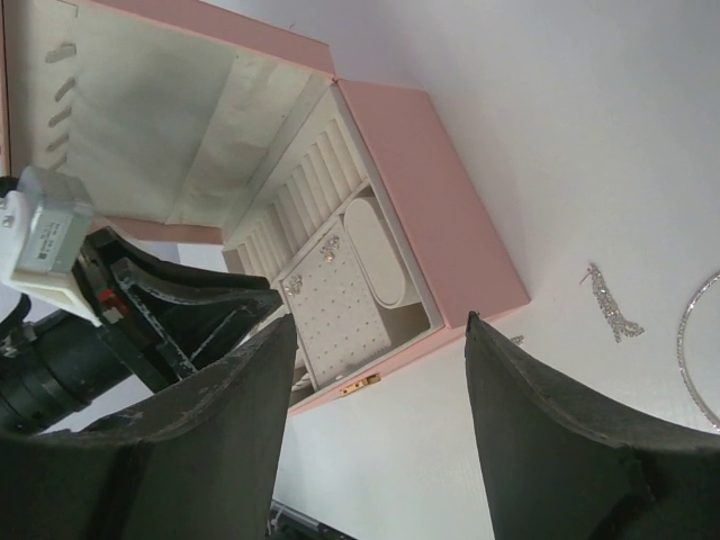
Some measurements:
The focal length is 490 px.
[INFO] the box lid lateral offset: left by 0.142 metres
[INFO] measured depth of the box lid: 0.300 metres
